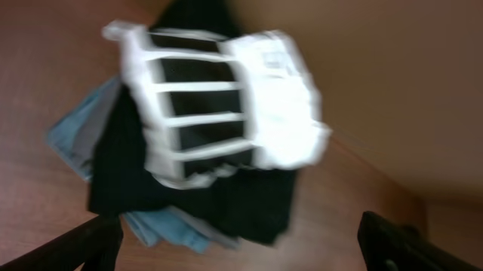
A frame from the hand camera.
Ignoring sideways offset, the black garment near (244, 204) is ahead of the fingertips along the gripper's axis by 14.3 cm.
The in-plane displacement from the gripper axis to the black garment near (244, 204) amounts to 0.3 cm right and 11.8 cm down.
